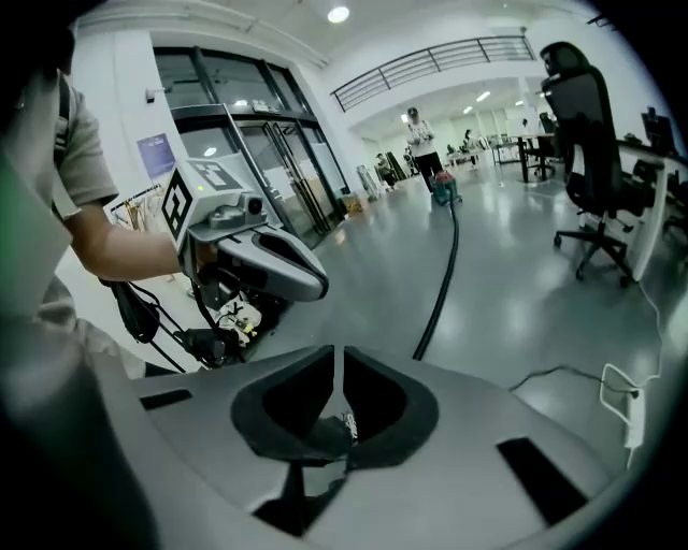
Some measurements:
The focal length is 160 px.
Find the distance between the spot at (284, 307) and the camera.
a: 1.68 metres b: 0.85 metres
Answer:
a
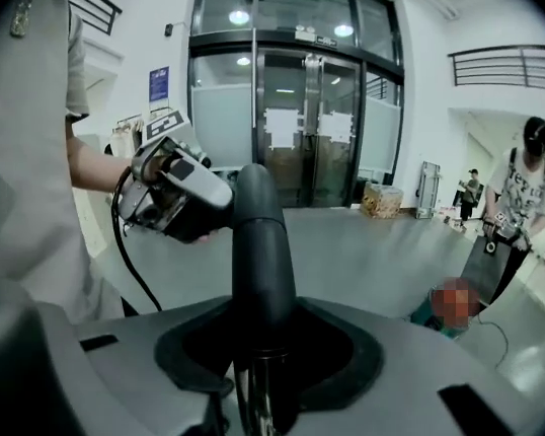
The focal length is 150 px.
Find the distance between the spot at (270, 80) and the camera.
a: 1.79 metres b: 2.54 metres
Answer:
a
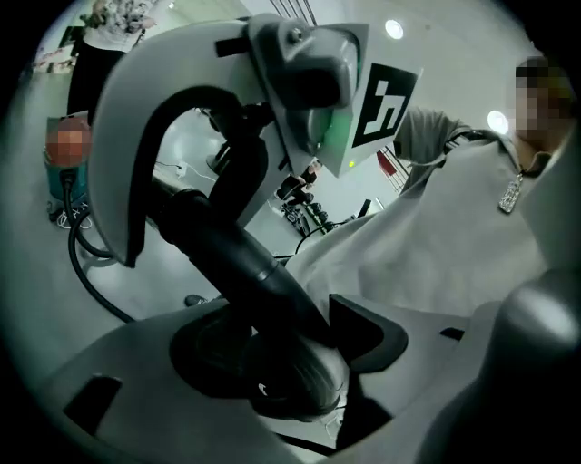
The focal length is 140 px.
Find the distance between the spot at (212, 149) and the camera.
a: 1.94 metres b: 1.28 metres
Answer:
a
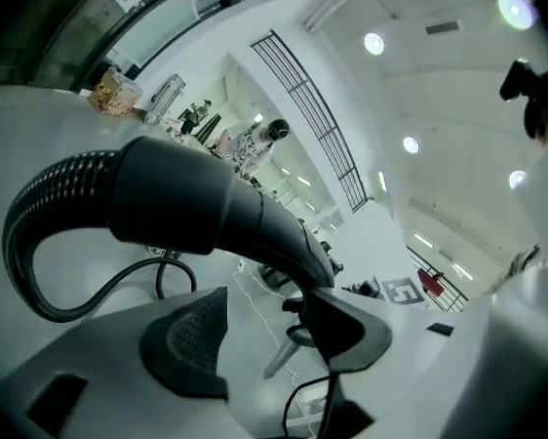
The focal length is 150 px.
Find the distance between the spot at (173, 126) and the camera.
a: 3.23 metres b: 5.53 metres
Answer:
a
